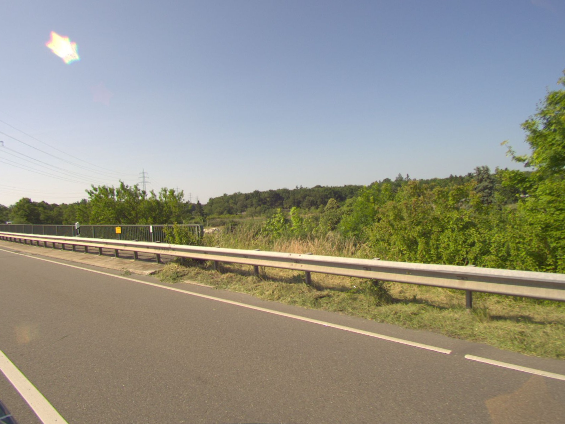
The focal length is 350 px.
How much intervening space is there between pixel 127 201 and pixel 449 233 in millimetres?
25958

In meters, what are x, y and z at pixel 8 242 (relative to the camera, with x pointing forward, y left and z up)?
(22.78, 18.82, -2.05)

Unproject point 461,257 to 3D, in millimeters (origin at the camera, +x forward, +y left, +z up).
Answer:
(7656, -3704, -909)

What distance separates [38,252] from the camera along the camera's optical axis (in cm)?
1550

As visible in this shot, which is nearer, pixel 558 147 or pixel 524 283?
pixel 524 283

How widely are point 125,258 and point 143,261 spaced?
54.3 inches

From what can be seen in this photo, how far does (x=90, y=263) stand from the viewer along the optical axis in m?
11.1

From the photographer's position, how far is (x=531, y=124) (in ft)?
24.3

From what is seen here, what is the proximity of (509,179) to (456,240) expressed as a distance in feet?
6.27

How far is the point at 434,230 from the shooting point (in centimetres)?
848

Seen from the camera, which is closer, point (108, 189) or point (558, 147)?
point (558, 147)

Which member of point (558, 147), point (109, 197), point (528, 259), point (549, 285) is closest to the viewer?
point (549, 285)

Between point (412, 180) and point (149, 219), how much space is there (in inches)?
1123

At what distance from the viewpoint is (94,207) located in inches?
1284

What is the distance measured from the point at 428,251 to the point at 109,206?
95.3 ft

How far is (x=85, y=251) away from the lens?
14.4 metres

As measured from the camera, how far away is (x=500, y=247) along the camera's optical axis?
23.3ft

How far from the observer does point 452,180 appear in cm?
862

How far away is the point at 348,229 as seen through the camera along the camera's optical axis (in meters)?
12.8

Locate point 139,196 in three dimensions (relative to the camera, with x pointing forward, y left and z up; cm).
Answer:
(2966, 1241, 132)

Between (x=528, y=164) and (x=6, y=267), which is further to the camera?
(x=6, y=267)

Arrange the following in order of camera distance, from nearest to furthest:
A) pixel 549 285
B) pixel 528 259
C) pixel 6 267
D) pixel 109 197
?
1. pixel 549 285
2. pixel 528 259
3. pixel 6 267
4. pixel 109 197

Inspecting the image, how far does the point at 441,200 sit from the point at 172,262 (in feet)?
23.9
